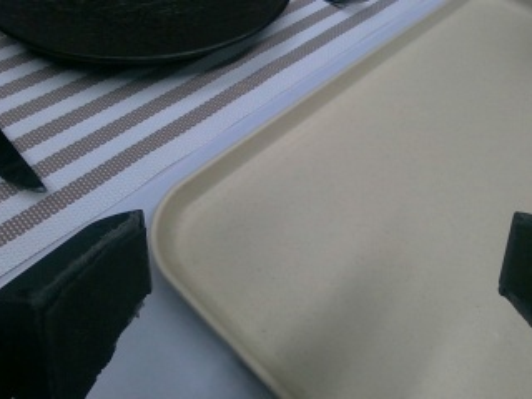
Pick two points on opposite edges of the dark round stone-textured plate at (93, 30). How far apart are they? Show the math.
True span: about 14.5 cm
Edge pixels: (2, 31), (258, 31)
Span in pixels = 258 - 2 = 256 px
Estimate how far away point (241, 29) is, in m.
0.229
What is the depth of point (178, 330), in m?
0.143
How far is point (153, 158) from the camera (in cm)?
18.9
